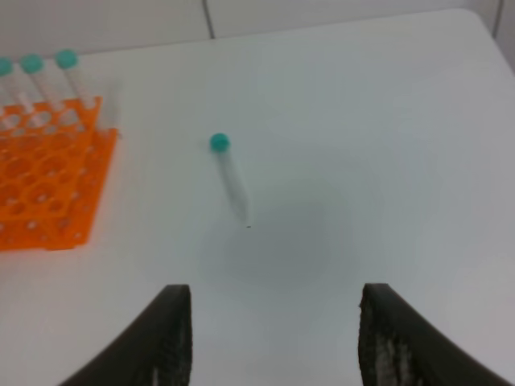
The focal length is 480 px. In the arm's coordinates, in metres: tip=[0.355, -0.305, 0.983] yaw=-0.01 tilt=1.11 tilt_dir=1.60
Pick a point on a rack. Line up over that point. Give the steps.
Rack: at (45, 189)
Where the gripper would land: below the image
Offset right in the image: about -0.223 m
Offset up in the image: about 0.257 m
Image right, in the arm's axes = (cos(yaw), sin(yaw)) = (cos(-0.01), sin(-0.01)) = (1.000, -0.010)
Image up, in the arm's axes = (-sin(yaw), cos(yaw)) = (0.010, 1.000)
Move = offset right * image right + offset up * image up = -0.223 * (1.000, -0.010) + 0.257 * (0.010, 1.000) = (-0.220, 0.259) m
Goal = tip + move = (0.355, -0.305) + (-0.220, 0.259) = (0.135, -0.046) m
Distance to move = sqrt((-0.220)^2 + 0.259^2) = 0.340 m
Lined up before moving (within 0.02 m)? 0.340 >= 0.02, so no
